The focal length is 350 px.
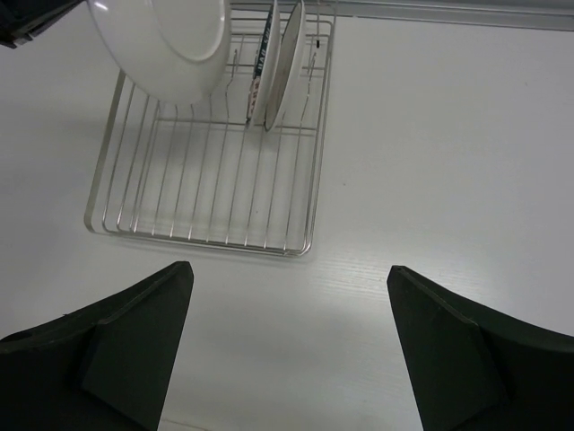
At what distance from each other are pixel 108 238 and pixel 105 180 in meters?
0.101

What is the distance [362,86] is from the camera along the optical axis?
585mm

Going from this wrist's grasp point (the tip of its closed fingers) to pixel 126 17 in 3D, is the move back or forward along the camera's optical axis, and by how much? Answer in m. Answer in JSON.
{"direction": "forward", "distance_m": 0.144}

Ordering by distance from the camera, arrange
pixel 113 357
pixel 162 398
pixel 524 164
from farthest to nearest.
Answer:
pixel 524 164 → pixel 162 398 → pixel 113 357

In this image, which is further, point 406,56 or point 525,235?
point 406,56

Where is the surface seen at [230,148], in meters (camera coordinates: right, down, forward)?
(-0.105, -0.118, 0.586)

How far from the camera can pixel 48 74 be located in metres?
0.662

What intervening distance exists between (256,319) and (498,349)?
1.573 ft

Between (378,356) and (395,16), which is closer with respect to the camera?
(378,356)

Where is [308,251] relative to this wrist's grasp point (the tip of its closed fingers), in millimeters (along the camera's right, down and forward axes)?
(25, 27, 388)

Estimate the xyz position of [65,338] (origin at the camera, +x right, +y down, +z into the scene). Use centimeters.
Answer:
(-4.5, 2.3, 6.9)

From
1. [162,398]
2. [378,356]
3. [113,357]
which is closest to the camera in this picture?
[113,357]

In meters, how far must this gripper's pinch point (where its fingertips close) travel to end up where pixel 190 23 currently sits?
0.318

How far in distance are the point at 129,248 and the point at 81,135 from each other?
0.763ft

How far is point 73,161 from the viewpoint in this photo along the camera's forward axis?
0.613 m

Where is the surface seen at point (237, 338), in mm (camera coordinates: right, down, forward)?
(-83, 176, 520)

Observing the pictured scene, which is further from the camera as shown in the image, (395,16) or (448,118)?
(395,16)

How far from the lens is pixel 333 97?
1.925ft

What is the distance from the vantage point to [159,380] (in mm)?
112

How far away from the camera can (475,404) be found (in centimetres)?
7.8

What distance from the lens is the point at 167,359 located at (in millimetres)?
119

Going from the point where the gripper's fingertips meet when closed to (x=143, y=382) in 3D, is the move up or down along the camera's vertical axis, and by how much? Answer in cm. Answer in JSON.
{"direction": "down", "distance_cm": 2.5}

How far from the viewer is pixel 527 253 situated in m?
0.502

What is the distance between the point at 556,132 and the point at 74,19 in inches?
34.77

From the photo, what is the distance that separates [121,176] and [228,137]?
195 millimetres

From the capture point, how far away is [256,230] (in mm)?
552

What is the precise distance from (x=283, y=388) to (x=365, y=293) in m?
0.178
